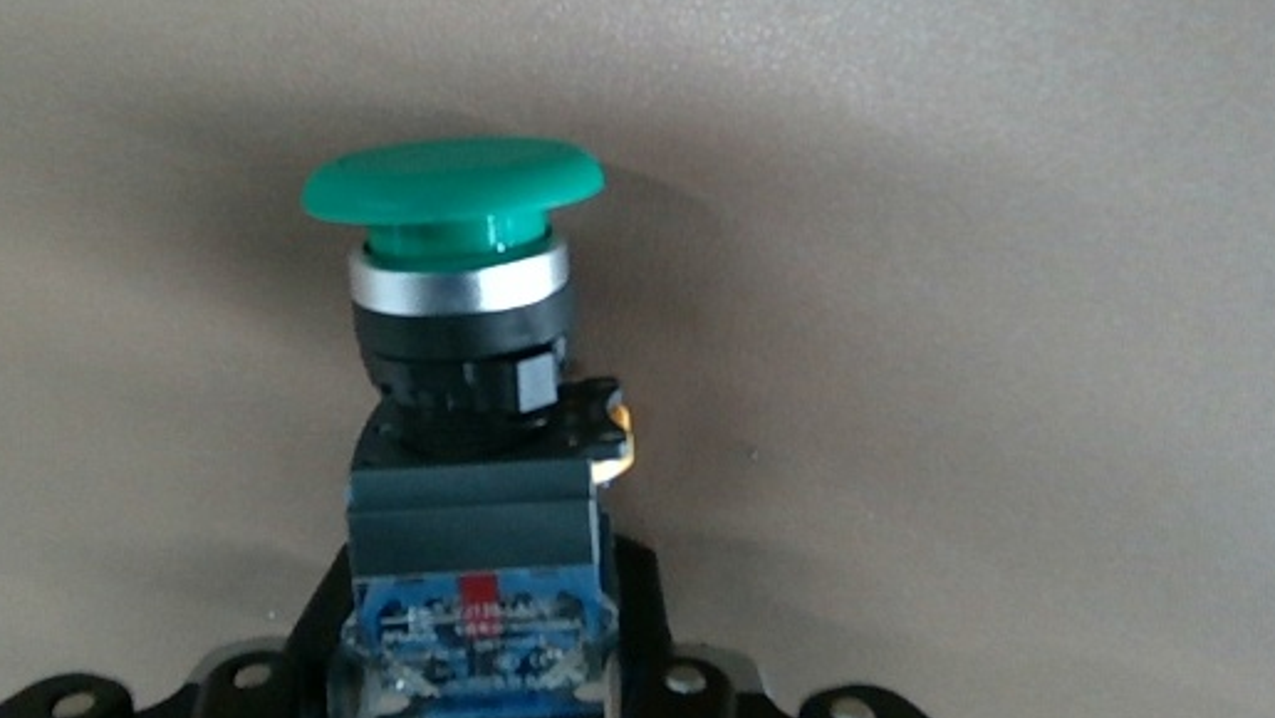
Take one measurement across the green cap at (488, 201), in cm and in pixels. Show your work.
True size: about 3.5 cm
Edge pixels: (316, 216), (597, 192)
Apparent size = sqrt((597 - 316)^2 + (216 - 192)^2) = 282 px
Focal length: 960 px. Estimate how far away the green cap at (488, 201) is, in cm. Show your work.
Depth = focal length * true size / apparent size = 960 * 3.5 / 282 = 11.9 cm
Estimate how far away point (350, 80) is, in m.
0.14
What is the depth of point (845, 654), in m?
0.15
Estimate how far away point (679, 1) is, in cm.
13.5
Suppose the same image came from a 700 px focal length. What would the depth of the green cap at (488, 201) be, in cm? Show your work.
Depth = focal length * true size / apparent size = 700 * 3.5 / 282 = 8.7 cm
